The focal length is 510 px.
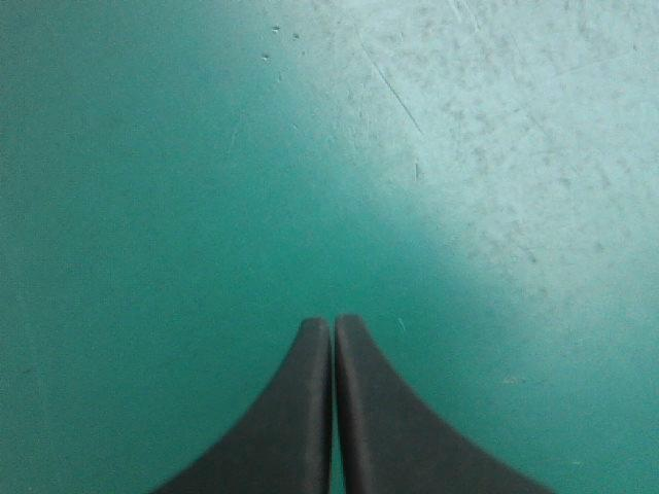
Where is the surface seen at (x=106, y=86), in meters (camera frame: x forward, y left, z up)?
(0.255, 0.109, 0.067)

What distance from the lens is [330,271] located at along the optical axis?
0.762 feet

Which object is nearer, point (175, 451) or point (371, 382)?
point (371, 382)

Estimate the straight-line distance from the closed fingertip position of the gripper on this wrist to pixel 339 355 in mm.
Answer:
22

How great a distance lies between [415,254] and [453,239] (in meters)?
0.018

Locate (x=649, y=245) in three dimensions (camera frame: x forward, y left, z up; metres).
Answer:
(0.206, -0.129, -0.010)

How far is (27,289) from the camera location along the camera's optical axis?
264mm

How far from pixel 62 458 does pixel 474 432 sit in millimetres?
203

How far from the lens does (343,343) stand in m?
0.101

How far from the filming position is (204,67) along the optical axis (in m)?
0.245

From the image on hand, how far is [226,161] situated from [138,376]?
0.114m

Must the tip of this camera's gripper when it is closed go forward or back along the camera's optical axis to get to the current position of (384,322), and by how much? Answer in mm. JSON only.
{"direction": "forward", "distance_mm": 107}

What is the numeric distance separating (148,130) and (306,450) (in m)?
0.215

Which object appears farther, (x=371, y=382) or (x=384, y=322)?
(x=384, y=322)

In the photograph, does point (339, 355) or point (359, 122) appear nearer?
point (339, 355)

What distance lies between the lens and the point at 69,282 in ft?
0.850

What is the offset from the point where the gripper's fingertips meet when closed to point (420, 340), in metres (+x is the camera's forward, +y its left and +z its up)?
(0.104, -0.040, -0.021)

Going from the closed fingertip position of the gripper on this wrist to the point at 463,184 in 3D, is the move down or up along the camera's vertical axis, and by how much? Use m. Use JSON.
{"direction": "up", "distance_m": 0.048}

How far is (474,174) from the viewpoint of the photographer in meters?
0.220

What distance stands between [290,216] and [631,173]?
0.143 metres

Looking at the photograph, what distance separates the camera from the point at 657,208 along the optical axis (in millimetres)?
205

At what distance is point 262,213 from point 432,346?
0.098m

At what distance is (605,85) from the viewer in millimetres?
210

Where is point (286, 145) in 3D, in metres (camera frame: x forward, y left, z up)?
(0.237, 0.018, 0.036)

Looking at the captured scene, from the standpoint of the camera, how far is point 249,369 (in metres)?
0.240
